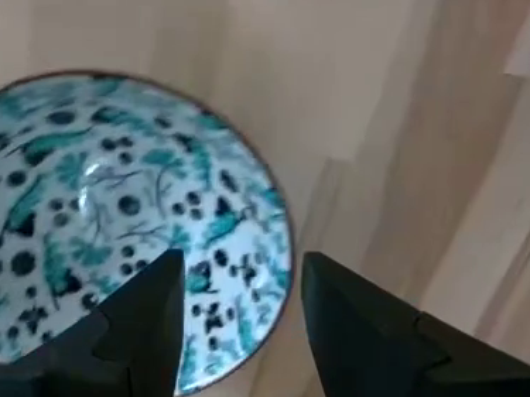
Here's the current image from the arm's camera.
For a straight-on approach to the patterned bowl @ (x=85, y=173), what lateral and vertical repositioning does the gripper need first? Answer in centimetres.
Answer:
left: 6 and up: 0
What's the remaining forward stroke to the patterned bowl? Answer in centimetres. Just the number.
Answer:
7
